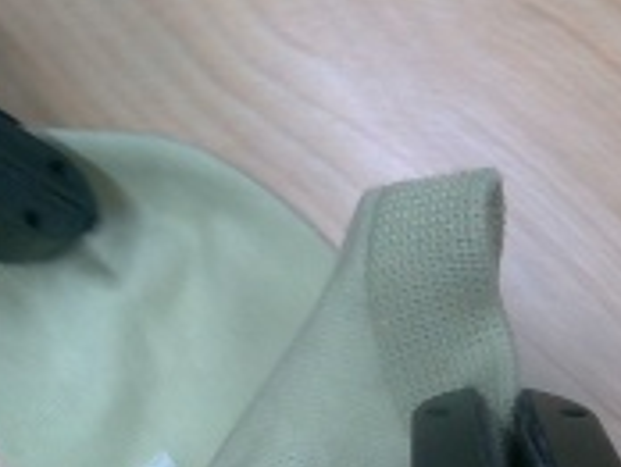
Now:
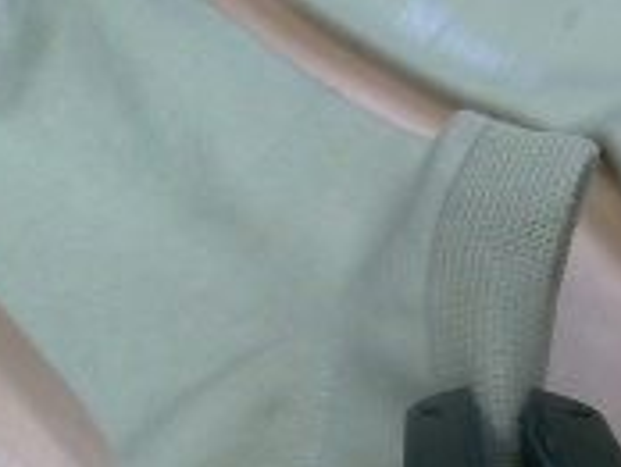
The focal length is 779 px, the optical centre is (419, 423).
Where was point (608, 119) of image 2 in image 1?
out of view
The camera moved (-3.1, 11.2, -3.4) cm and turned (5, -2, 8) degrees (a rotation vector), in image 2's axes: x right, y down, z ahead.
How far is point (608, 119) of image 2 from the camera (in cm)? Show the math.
Same point in image 1: out of view, so can't triangulate
Depth: about 18.2 cm
